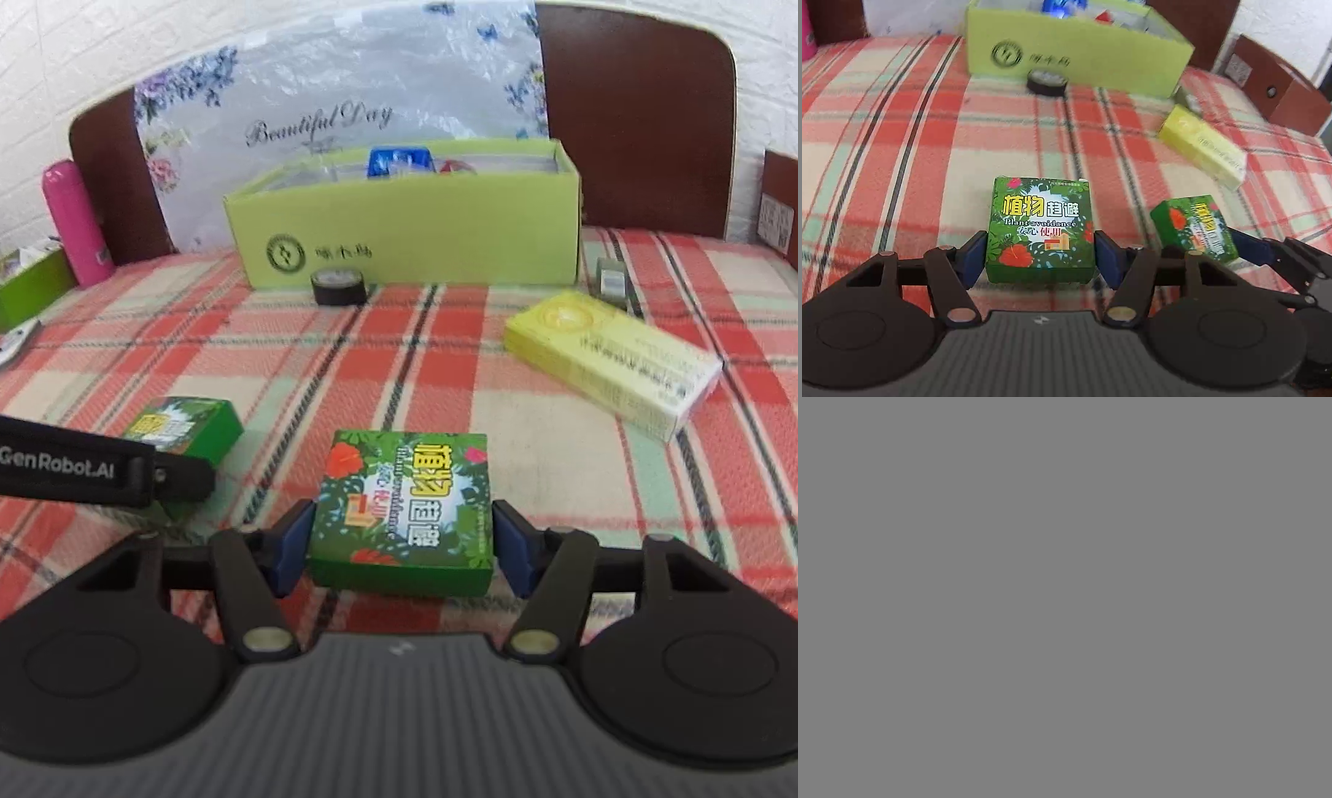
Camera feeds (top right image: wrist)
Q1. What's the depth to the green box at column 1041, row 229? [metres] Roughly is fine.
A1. Approximately 0.15 m.

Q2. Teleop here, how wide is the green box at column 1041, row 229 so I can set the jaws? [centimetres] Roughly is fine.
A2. About 6 cm across.

